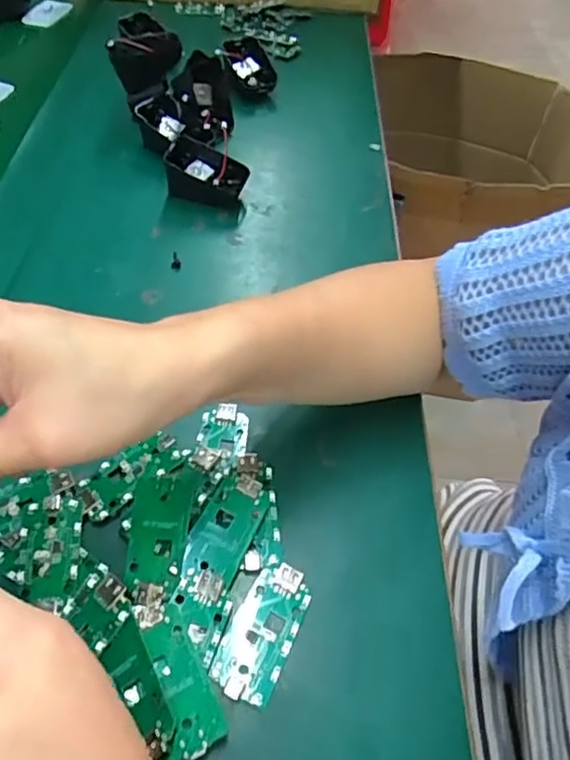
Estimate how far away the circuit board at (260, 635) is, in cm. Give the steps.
Edges: (290, 565), (232, 700)
Physical span: about 7.3 cm
Apparent span = sqrt((290 - 232)^2 + (700 - 565)^2) = 147 px
Focal length: about 580 px
Depth = focal length * physical span / apparent span = 580 * 7.3 / 147 = 28.8 cm
